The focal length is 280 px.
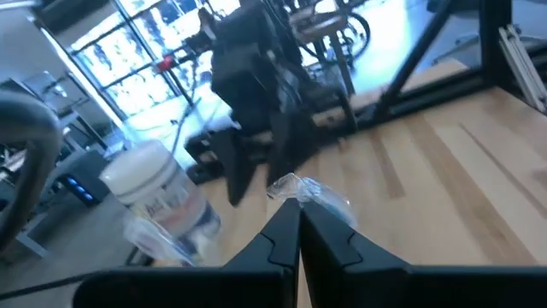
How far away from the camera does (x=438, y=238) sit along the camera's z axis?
1.128ft

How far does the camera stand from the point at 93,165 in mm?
3350

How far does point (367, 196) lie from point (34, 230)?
4582mm

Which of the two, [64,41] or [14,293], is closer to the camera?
[14,293]

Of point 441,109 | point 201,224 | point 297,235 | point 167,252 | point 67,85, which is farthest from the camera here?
point 67,85

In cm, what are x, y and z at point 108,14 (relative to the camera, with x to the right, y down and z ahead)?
(-263.7, -226.2, 434.1)

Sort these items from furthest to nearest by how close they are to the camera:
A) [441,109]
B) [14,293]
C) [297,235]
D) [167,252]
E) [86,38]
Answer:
[86,38] → [14,293] → [441,109] → [167,252] → [297,235]

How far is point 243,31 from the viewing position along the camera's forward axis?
287 mm

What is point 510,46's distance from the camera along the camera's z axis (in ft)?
1.509

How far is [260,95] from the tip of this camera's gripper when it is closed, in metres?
0.186

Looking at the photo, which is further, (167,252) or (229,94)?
(167,252)

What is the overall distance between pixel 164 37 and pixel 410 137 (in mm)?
4871

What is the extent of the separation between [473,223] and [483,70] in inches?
13.51

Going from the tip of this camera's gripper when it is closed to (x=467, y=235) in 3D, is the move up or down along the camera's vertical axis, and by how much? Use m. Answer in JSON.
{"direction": "down", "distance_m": 0.076}

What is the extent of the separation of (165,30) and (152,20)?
23.4cm

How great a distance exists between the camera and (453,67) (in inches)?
24.21

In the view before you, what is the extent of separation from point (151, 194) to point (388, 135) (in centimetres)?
44.6

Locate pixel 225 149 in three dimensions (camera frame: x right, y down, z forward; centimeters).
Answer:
(-5.0, -0.7, 27.5)

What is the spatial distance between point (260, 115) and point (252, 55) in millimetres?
59

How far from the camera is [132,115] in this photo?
5.153m

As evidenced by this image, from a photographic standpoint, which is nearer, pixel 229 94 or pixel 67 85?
pixel 229 94

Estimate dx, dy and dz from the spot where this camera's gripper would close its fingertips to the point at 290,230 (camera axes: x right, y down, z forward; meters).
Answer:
(-0.006, 0.001, -0.034)

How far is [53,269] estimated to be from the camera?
2.531m

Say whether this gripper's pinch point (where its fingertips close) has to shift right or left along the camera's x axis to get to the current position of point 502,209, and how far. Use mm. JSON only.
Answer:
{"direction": "right", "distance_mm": 270}

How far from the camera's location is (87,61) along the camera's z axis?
4.676 m

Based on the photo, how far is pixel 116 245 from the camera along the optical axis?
95.03 inches

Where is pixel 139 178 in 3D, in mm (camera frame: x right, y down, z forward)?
(-202, 32, 412)
